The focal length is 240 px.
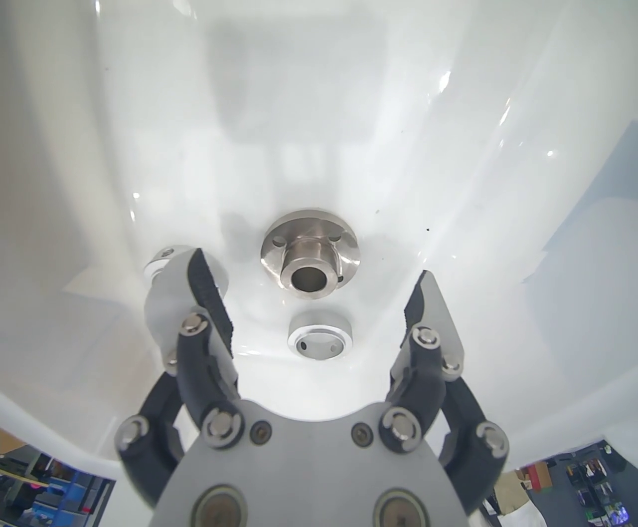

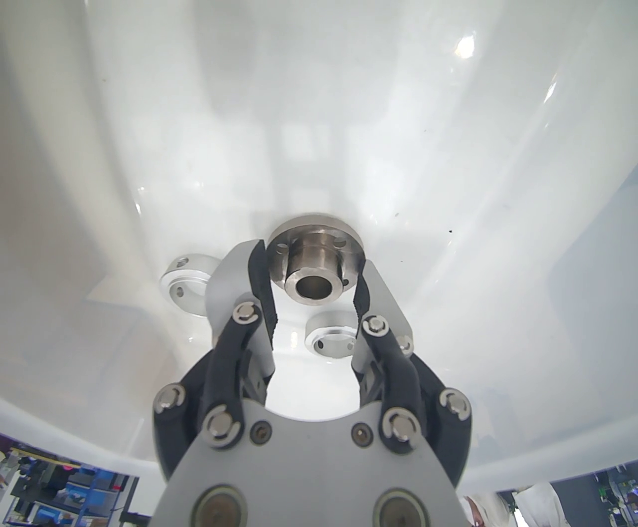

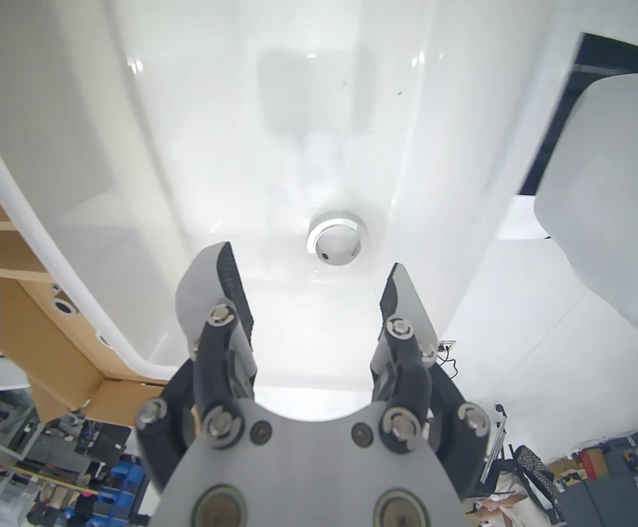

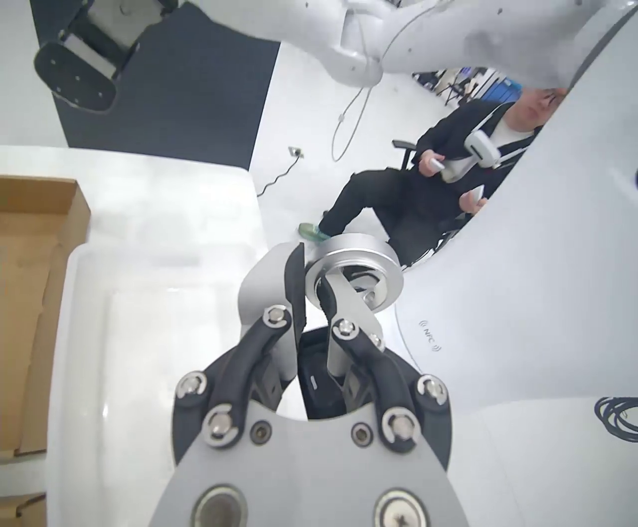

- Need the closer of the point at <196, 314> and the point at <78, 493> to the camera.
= point at <78, 493>
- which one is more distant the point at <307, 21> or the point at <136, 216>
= point at <136, 216>
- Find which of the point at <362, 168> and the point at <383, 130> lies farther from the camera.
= point at <383, 130>
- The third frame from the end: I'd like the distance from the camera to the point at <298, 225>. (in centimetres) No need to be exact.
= 12
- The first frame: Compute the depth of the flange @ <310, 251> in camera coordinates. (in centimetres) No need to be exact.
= 12
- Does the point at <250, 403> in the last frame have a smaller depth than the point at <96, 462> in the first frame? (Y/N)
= Y
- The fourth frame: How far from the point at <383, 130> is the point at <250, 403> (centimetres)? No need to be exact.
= 358
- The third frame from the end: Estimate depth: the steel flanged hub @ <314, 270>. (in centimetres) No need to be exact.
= 12
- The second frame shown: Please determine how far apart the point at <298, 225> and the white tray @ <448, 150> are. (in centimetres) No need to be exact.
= 7
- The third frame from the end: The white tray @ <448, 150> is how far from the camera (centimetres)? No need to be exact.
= 10
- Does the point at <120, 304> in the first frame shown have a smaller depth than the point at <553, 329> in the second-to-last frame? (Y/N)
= Y
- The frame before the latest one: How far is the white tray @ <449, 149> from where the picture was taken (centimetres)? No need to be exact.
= 15
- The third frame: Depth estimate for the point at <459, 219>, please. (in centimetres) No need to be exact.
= 18
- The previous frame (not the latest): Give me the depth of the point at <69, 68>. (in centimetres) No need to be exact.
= 13
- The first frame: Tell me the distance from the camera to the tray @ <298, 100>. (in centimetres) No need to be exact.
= 10
